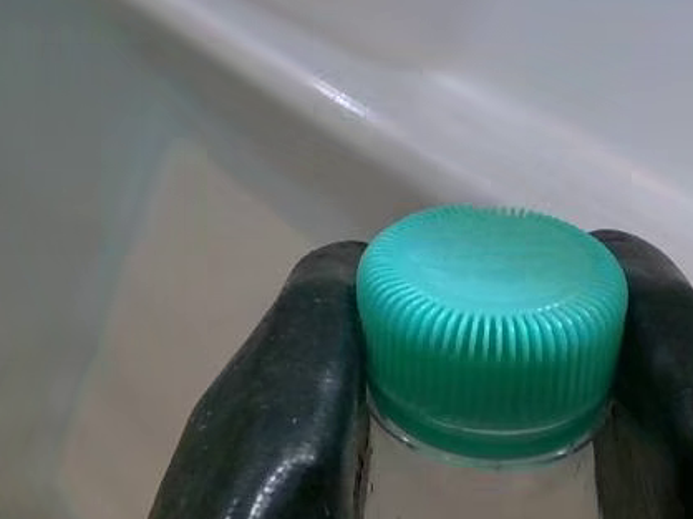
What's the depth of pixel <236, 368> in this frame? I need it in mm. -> 69 mm
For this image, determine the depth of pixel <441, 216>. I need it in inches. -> 3 in
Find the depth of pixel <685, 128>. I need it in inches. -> 6 in
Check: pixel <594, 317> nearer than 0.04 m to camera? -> no
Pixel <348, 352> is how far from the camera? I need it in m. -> 0.07 m
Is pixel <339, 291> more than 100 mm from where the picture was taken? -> no
